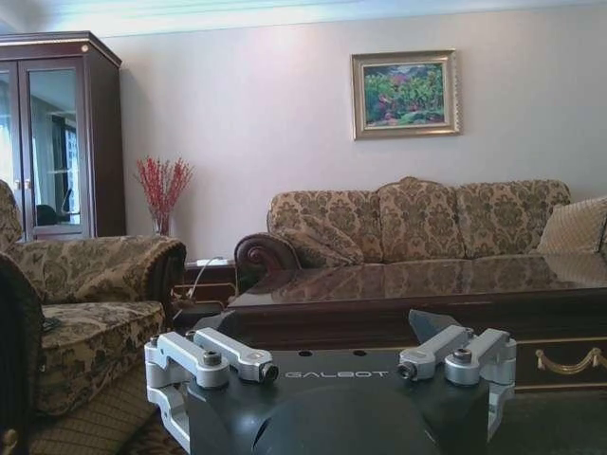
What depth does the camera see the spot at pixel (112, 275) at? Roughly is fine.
approx. 126 cm
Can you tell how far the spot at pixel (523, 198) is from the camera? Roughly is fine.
approx. 242 cm
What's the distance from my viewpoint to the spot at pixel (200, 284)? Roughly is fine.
approx. 195 cm
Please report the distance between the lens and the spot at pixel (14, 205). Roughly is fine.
approx. 146 cm
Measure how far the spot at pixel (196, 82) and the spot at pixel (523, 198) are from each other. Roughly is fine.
approx. 245 cm
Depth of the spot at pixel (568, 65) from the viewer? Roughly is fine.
approx. 274 cm
